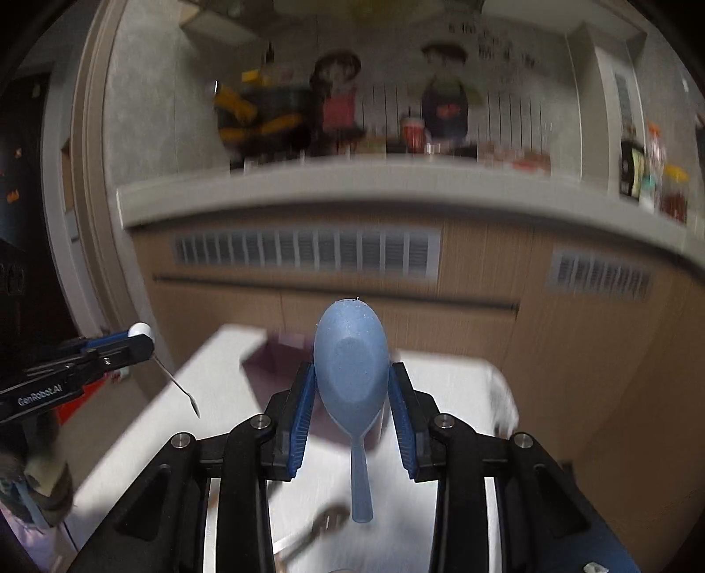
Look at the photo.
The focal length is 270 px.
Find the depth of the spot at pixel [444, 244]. Approx. 15.5 inches
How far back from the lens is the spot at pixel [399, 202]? Approx. 15.2 inches
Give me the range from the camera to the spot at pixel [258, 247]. Approx. 19.1 inches
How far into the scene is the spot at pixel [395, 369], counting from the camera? Approx. 4.2 inches
